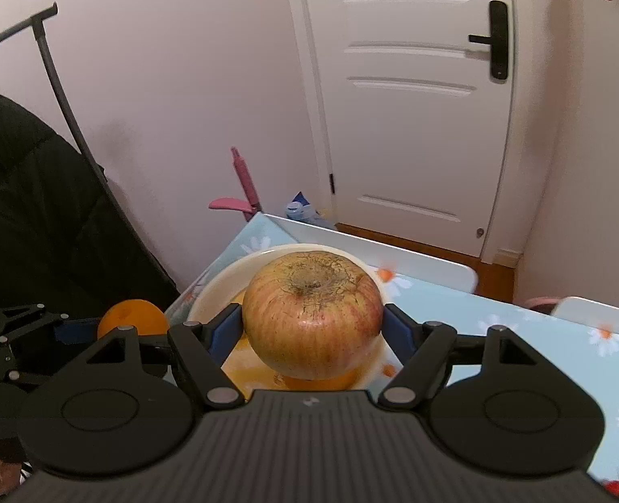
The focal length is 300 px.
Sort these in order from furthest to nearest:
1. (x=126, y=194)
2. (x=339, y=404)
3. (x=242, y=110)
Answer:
(x=242, y=110) > (x=126, y=194) > (x=339, y=404)

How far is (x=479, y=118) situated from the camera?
2.863ft

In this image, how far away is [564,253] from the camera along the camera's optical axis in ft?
1.999

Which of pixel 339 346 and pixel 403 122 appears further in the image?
pixel 403 122

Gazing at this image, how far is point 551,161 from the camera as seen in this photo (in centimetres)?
79.7

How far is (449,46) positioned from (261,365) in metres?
1.065

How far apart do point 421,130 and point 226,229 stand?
0.814 metres

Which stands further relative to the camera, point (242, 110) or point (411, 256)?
point (242, 110)

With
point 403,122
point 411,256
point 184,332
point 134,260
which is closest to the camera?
point 184,332

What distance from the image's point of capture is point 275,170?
115.0 cm

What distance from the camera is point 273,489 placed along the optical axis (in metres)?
0.035

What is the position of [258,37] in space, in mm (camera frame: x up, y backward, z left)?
(732, -833, 178)

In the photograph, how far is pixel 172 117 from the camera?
0.692 m

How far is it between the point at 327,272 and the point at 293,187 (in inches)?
47.16

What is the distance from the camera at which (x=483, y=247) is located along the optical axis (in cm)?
122.7

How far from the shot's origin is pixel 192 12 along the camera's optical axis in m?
0.593

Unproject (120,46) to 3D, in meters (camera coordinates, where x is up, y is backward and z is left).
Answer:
(0.474, -0.475, 0.448)

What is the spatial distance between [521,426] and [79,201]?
624 mm

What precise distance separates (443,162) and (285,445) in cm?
122.2

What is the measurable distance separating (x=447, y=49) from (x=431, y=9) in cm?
15.5

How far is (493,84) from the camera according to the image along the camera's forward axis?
76.0cm

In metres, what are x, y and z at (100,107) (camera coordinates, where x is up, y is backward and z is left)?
(0.321, -0.504, 0.479)
